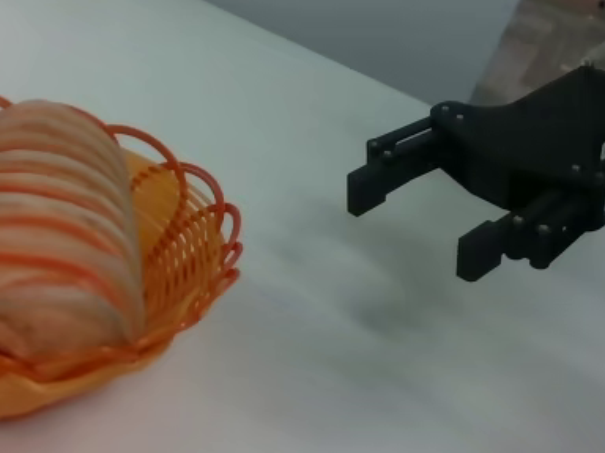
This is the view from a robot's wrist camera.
### Depth reading at the point at 248,25?
82.8 centimeters.

### Depth reading at the point at 194,159?
52.5 centimeters.

### Depth reading at the point at 506,233?
36.1 centimeters.

### Depth reading at the point at 153,27?
71.8 centimeters.

### Depth reading at the point at 161,337?
29.2 centimeters.

### Depth reading at the point at 152,176?
39.3 centimeters.

### Is distance camera to the point at 519,408 smaller than 73 centimeters? Reply YES or NO.
YES.

